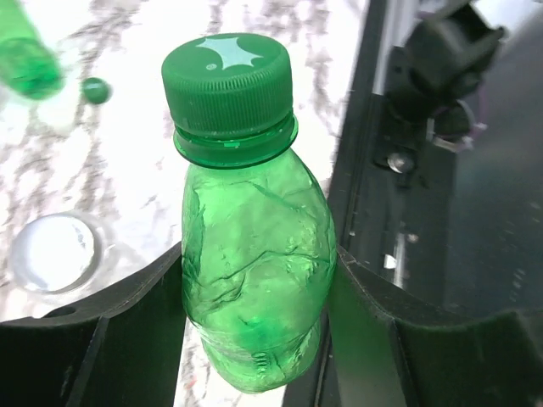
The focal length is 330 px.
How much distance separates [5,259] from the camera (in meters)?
0.33

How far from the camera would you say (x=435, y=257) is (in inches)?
15.61

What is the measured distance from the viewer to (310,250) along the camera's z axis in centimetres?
10.3

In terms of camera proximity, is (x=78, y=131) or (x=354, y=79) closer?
(x=78, y=131)

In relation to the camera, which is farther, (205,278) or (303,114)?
(303,114)

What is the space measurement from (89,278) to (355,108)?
0.37 m

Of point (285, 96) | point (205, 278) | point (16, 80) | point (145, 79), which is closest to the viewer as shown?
point (285, 96)

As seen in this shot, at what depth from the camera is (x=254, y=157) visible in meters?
0.08

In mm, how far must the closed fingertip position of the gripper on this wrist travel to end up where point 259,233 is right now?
56

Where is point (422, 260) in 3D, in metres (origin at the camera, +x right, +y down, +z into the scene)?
(0.177, 0.063, 0.392)

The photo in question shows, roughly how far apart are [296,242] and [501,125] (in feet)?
1.68

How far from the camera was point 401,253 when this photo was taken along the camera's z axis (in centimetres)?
39.2

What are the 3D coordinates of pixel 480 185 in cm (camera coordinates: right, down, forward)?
(27.6, -3.0, 43.9)

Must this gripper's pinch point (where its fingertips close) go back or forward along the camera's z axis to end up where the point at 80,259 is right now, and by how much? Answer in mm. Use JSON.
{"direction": "forward", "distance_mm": 68}

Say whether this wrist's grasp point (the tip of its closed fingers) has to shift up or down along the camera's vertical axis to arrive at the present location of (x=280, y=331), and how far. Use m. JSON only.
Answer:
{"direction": "down", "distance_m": 0.024}

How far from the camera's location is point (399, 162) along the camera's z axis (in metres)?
0.43

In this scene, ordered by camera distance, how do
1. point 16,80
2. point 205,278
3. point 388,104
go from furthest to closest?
point 388,104, point 16,80, point 205,278

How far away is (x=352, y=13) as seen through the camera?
50.1cm

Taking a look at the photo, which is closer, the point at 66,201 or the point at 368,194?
the point at 66,201

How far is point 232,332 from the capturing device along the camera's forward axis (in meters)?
0.11

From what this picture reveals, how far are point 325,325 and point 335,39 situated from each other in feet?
1.29

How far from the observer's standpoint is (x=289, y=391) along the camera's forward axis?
0.33m

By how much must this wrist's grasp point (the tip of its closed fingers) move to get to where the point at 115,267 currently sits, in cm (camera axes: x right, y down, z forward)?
(-11.1, 2.6, 9.7)

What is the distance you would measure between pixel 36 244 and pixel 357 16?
0.51 m

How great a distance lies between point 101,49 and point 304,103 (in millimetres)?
265

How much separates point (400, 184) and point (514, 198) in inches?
6.52

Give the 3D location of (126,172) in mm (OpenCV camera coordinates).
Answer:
(-165, -39, 370)
